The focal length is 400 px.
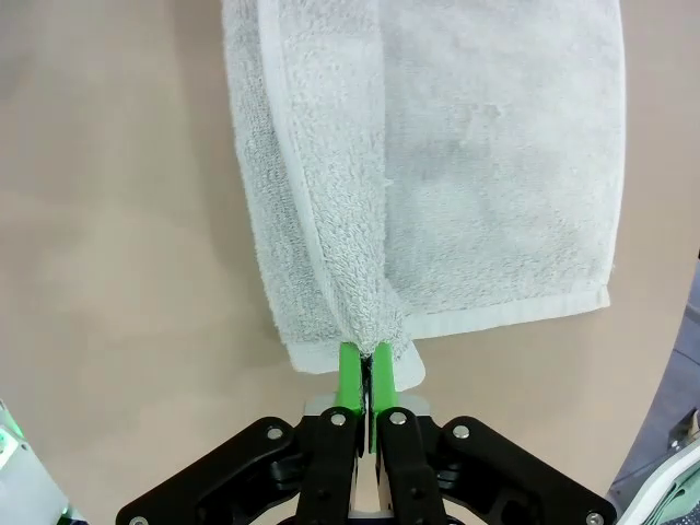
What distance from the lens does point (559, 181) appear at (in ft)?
0.69

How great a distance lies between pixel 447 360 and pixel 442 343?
1.4 cm

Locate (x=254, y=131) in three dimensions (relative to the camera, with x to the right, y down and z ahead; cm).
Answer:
(-4.4, -6.3, 16.8)

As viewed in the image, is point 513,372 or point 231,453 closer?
point 231,453

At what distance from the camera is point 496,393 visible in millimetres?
265

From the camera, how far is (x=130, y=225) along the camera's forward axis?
0.18 metres

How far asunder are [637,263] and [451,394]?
0.570 feet

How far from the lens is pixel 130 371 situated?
0.21 m

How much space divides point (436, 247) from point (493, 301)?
0.179 ft

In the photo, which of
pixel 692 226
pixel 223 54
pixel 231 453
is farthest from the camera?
pixel 692 226

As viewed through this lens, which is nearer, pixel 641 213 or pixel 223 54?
pixel 223 54

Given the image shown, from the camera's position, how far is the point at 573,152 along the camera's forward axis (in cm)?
20.5

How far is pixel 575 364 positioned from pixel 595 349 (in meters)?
0.02

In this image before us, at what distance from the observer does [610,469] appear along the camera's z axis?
1.180ft

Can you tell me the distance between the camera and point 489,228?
21.5 centimetres

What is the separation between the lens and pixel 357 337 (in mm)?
145

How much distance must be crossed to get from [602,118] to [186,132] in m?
0.24

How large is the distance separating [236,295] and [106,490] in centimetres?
23.0

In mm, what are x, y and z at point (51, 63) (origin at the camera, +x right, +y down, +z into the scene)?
(-158, -109, 144)

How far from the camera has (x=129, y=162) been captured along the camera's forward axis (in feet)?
0.57

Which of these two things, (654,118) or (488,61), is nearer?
(488,61)

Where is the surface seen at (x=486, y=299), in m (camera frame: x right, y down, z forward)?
(0.081, 0.017, 0.232)

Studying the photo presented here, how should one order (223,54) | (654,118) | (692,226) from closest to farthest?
(223,54)
(654,118)
(692,226)
